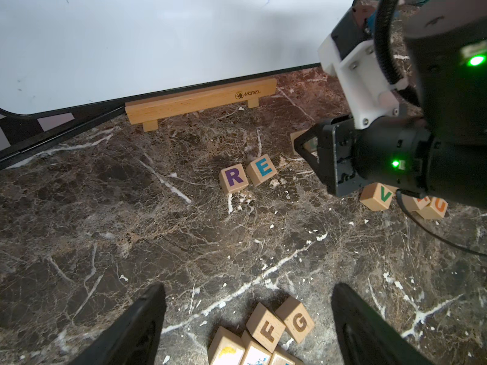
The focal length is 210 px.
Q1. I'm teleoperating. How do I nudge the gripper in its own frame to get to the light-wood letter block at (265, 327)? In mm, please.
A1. 23 mm to the right; 157 mm down; 71 mm forward

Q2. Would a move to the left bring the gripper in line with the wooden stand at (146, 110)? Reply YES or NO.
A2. YES

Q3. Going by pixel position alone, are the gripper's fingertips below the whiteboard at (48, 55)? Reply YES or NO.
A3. YES

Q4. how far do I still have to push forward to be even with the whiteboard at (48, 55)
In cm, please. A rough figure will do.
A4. 14 cm

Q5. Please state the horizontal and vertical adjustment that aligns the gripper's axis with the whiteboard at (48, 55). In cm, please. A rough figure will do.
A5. 17 cm to the left; 10 cm up

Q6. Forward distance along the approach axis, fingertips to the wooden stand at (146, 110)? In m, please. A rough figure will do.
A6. 0.17 m

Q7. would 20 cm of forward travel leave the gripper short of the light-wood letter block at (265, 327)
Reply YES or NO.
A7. NO

